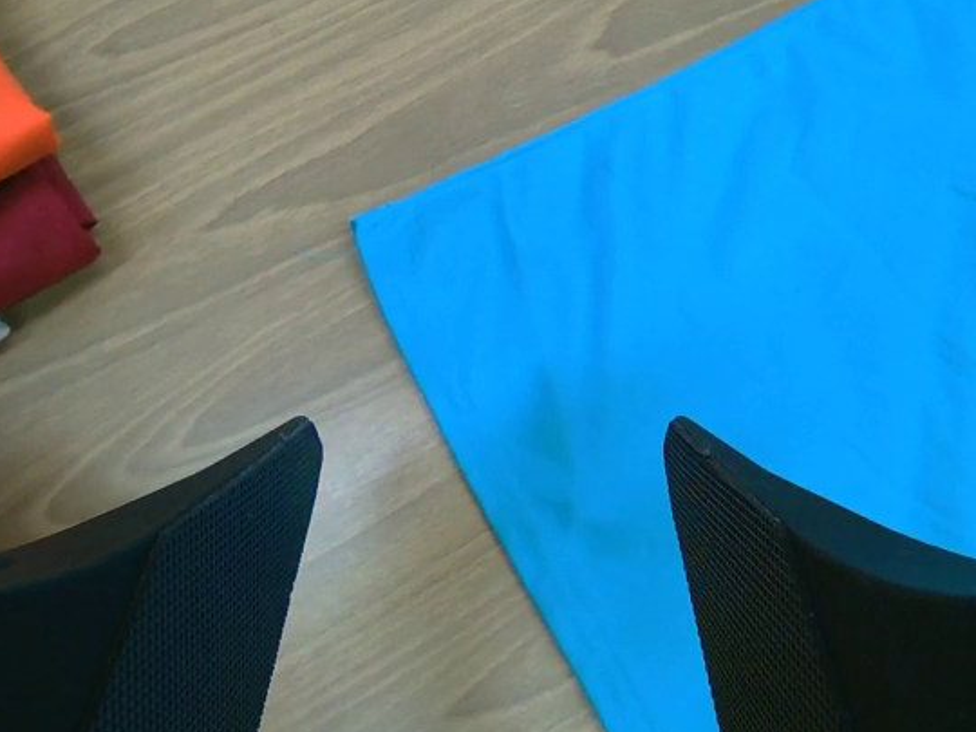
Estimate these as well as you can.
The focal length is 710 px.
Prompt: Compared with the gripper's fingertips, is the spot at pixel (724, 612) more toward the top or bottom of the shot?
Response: Bottom

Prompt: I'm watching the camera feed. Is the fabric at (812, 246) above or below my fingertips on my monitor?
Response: Above

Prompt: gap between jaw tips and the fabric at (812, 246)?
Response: Approx. 22.5 centimetres

